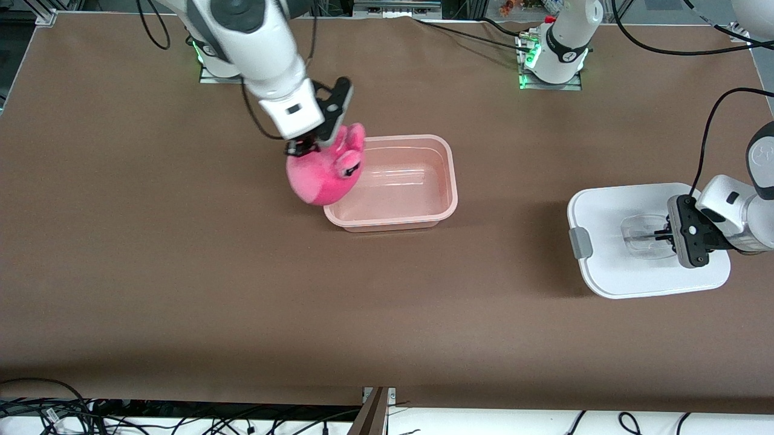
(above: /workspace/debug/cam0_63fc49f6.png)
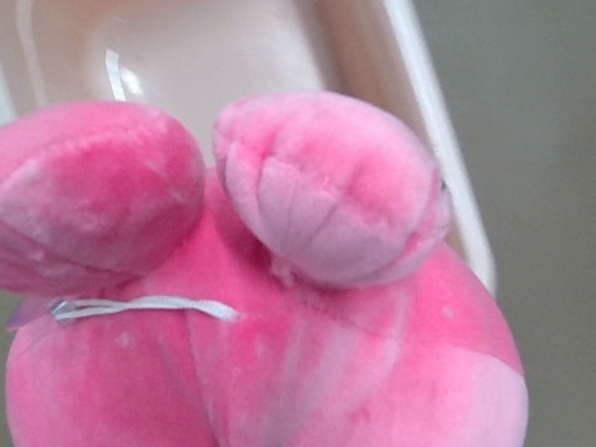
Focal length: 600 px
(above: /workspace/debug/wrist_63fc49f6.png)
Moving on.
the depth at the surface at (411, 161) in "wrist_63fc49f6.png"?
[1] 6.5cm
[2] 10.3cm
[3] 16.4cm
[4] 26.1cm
3
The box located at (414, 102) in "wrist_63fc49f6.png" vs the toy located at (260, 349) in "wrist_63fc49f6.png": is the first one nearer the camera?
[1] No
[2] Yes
1
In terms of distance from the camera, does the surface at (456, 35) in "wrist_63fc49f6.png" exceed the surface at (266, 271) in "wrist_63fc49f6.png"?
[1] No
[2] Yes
2
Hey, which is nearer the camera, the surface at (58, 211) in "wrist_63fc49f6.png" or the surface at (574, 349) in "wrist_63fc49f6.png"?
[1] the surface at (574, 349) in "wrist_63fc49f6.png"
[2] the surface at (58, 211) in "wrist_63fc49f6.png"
2
